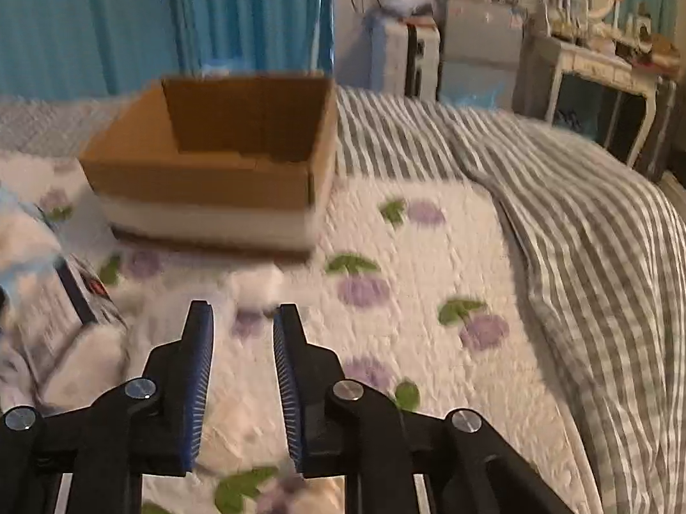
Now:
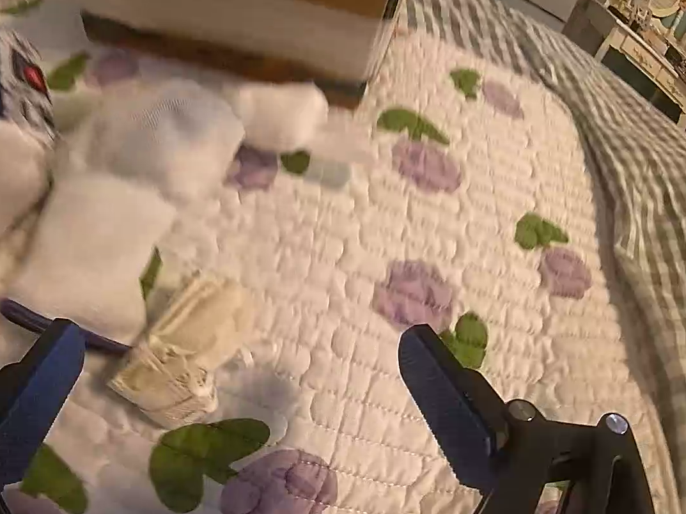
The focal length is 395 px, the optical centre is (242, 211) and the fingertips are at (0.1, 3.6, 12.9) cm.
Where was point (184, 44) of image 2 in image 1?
[185, 243]
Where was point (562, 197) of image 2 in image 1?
[481, 275]
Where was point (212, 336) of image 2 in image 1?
[238, 424]
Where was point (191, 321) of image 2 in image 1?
[225, 418]
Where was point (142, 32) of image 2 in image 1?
[155, 238]
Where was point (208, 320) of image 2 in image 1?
[234, 416]
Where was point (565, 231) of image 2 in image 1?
[484, 300]
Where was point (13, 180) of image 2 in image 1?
[106, 357]
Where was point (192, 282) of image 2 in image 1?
[221, 399]
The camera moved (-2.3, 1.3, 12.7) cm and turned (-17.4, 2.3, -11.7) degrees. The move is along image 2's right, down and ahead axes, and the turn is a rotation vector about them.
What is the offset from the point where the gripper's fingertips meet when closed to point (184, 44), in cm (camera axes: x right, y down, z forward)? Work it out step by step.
Match in image 1: (185, 243)
Lens distortion: too large to triangulate
Estimated depth: about 24.0 cm
Right of the camera: about -3.8 cm
Down from the camera: about -10.9 cm
Offset = (right, down, depth) - fingertips = (-3.8, -10.9, 24.0) - (0.1, 3.6, 12.9) = (-3.9, -14.5, 11.1) cm
Would the fingertips close on that exact spot? no
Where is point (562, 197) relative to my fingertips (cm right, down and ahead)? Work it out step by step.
Match in image 1: (481, 275)
Lens distortion: too large to triangulate
Estimated depth: about 21.5 cm
Right of the camera: about 23.1 cm
Down from the camera: about -1.0 cm
Offset = (right, down, depth) - fingertips = (23.1, -1.0, 21.5) - (0.1, 3.6, 12.9) = (23.0, -4.6, 8.6) cm
Would the fingertips close on that exact spot? no
